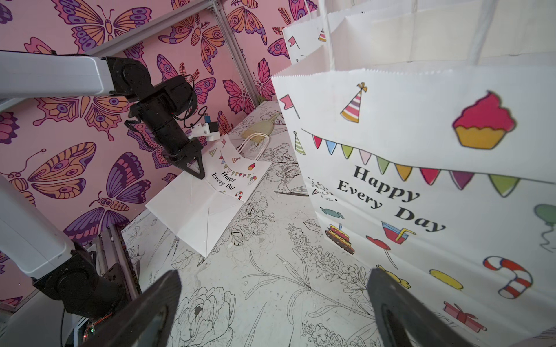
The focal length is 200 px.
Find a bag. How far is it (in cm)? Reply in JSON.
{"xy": [195, 206], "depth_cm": 52.3}
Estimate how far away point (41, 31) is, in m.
0.476
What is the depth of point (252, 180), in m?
0.528
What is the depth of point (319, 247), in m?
0.337
